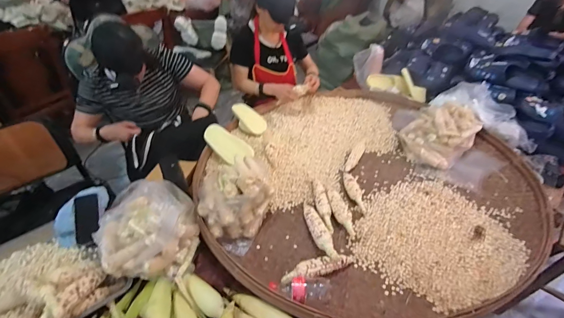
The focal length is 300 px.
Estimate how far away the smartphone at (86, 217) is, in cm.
97.4
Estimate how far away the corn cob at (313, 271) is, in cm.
85.9
